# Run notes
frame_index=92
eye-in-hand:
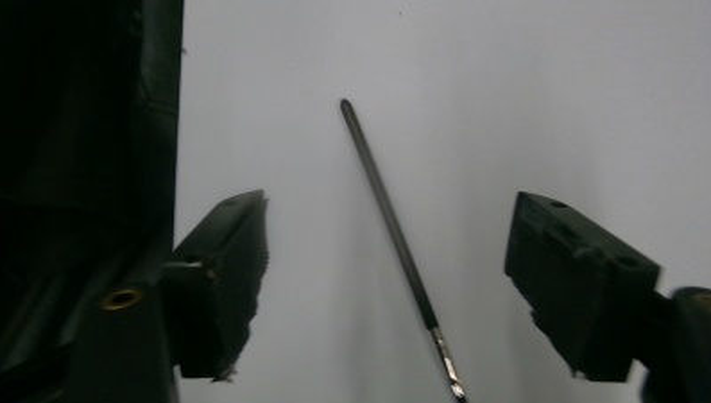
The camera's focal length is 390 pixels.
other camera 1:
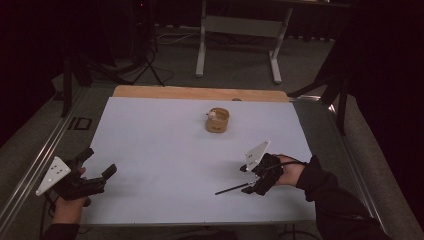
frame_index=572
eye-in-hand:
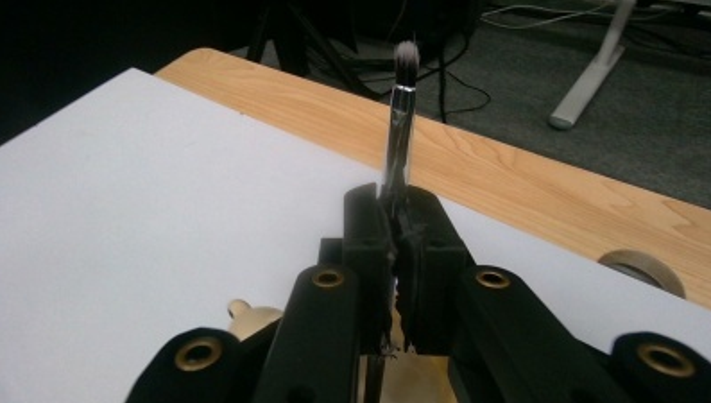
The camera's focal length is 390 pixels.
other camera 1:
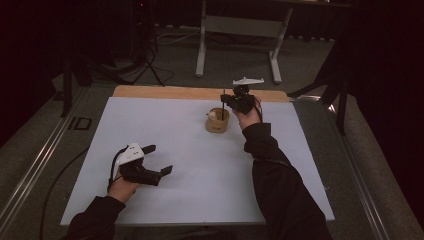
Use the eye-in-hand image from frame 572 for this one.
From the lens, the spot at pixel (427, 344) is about 80mm away.
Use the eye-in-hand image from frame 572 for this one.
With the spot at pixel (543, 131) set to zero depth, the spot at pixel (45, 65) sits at -379mm.
